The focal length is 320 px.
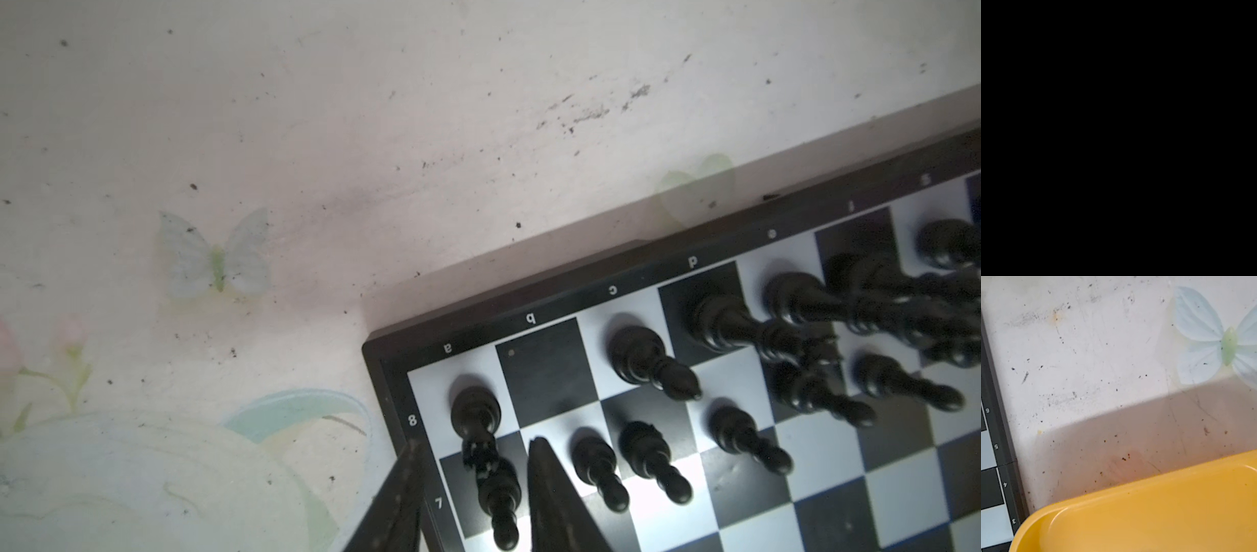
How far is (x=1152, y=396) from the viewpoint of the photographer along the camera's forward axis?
11.81 inches

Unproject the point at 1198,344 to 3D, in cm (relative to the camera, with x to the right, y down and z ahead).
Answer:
(7.0, -5.8, 30.3)

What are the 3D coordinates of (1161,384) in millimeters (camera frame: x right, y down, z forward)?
(37, -25, 301)

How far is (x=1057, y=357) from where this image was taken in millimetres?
297

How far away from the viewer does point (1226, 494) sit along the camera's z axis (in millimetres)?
297

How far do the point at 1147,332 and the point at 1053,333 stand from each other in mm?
87

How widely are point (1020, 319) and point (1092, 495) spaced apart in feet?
0.565

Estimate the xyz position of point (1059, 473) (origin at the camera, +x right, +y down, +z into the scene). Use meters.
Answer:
(-0.058, 0.053, 0.295)

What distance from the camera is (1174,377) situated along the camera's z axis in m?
0.301

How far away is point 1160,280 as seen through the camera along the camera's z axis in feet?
0.992

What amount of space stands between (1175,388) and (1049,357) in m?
0.121

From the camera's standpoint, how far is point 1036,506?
294mm

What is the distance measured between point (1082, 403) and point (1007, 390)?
0.073 metres

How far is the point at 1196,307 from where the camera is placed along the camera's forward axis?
0.303 meters

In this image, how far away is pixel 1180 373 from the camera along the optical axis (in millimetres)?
302

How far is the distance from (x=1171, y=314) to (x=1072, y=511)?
19.3 centimetres

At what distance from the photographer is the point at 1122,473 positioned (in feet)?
0.976

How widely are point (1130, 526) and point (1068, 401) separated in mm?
121
